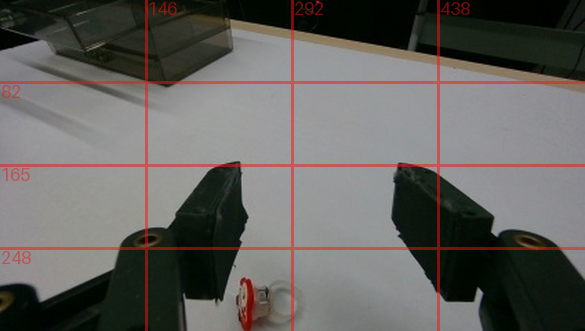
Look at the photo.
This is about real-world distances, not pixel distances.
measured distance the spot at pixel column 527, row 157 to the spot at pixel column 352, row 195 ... 161 mm
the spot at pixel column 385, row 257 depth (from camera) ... 183 mm
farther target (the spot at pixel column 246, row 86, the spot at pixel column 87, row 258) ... the spot at pixel column 246, row 86
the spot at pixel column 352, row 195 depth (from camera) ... 223 mm
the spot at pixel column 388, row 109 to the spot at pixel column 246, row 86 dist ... 166 mm
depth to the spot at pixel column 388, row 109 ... 314 mm
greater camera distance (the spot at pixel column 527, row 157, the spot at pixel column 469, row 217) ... the spot at pixel column 527, row 157
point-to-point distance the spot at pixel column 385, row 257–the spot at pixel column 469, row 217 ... 125 mm
